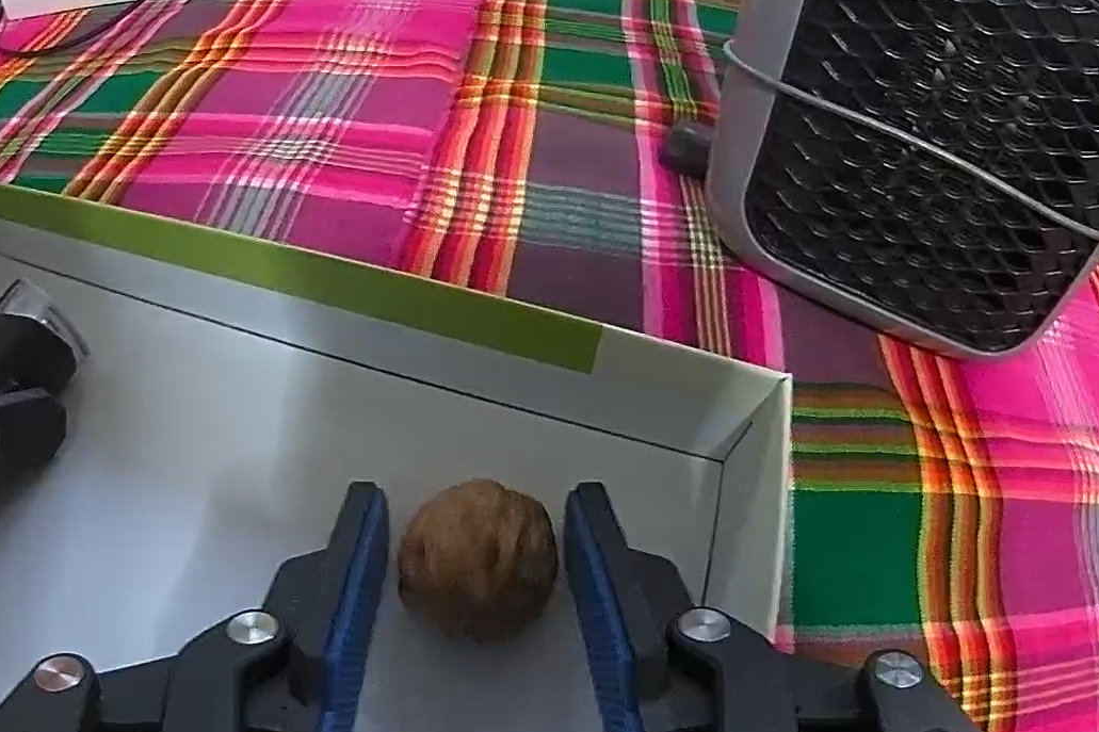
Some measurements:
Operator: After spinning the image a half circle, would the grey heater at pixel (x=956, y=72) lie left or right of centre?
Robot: left
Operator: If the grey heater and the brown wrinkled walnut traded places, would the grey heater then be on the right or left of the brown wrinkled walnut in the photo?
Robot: left
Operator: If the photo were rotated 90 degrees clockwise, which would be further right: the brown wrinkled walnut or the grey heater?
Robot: the grey heater
